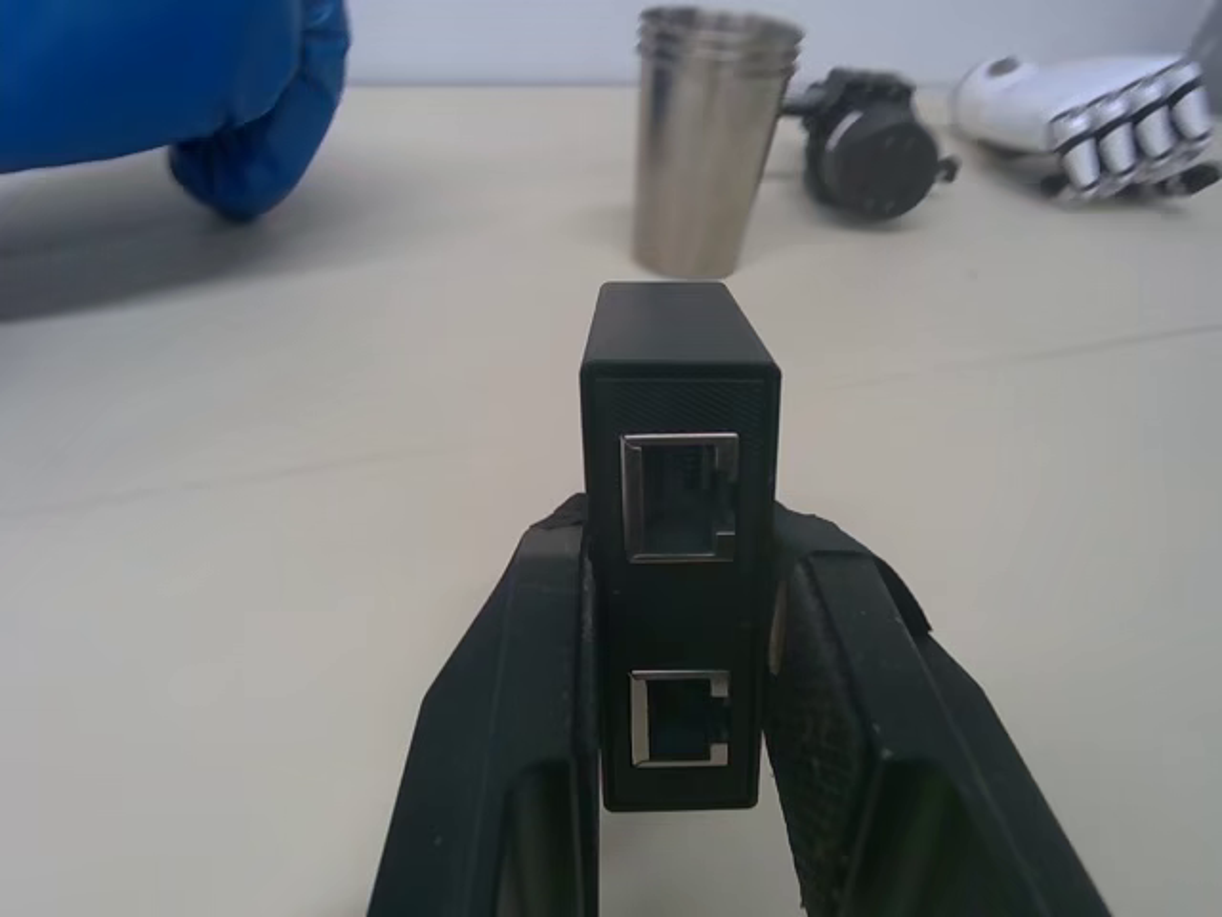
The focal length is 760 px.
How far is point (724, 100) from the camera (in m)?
0.274
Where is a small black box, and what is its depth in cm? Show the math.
Position in the image: (680, 381)
Endpoints: (589, 546), (770, 546)
Apparent size = 770 − 589 = 181 px
Physical size ≈ 1.9 cm
Depth = focal length × physical size ÷ apparent size = 760 × 1.9 ÷ 181 = 8.0 cm
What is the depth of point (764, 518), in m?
0.078
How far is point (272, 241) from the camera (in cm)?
33.1
